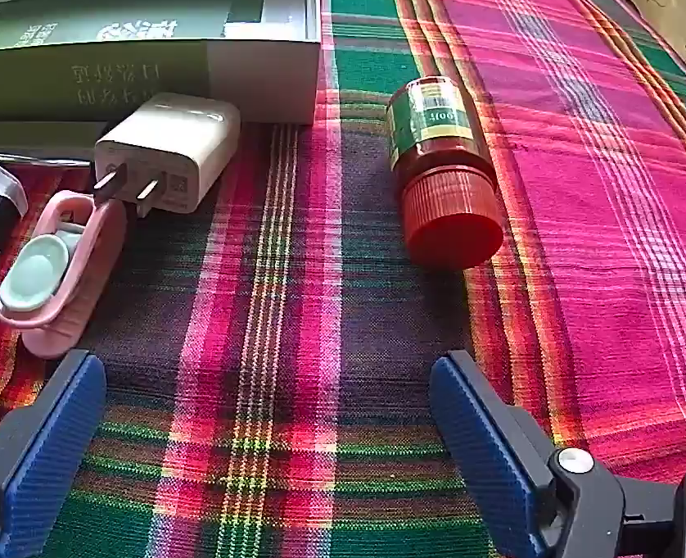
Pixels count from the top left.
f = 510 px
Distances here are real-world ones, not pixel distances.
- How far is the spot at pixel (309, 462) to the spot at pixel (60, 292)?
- 7.1 cm
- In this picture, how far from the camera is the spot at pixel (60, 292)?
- 10.5 cm
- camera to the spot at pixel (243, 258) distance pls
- 14.2 cm
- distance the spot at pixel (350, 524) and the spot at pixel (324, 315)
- 5.6 cm
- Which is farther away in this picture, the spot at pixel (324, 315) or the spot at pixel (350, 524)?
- The spot at pixel (324, 315)
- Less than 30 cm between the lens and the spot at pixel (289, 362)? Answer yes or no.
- Yes
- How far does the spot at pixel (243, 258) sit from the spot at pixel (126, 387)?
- 5.0 cm
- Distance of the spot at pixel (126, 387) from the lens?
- 11.5 cm
